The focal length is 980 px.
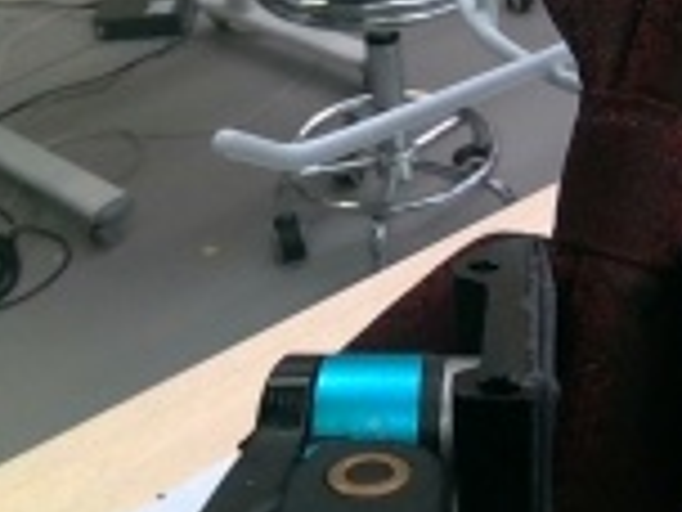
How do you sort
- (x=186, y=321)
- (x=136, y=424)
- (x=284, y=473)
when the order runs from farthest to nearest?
(x=186, y=321) > (x=136, y=424) > (x=284, y=473)

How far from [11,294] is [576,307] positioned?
1.559 m

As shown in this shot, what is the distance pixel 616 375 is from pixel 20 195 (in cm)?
176.7

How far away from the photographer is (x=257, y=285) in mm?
1525

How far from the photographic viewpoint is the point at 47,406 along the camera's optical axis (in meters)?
1.384

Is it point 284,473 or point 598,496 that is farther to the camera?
point 598,496

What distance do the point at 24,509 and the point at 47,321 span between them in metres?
1.169

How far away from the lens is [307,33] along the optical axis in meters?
2.046

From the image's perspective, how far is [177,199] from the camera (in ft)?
5.679

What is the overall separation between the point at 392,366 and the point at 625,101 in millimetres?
36

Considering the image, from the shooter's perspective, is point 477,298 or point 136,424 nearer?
point 477,298

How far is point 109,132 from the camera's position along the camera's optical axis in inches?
75.98

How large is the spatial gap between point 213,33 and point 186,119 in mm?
363

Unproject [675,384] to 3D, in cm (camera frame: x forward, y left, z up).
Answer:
(10.0, -3.6, -1.4)

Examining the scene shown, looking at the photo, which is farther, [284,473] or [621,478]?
[621,478]

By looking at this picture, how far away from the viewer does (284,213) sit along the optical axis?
5.208 feet

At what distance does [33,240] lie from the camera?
1686mm

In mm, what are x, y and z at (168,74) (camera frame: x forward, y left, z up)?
(2104, 341, 372)

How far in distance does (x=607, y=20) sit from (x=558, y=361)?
1.44 inches

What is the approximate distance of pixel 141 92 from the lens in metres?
2.046

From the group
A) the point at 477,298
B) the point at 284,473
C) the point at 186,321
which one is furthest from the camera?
the point at 186,321

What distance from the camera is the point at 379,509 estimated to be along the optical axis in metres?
0.068

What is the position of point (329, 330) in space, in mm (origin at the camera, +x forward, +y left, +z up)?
(445, 3, -33)
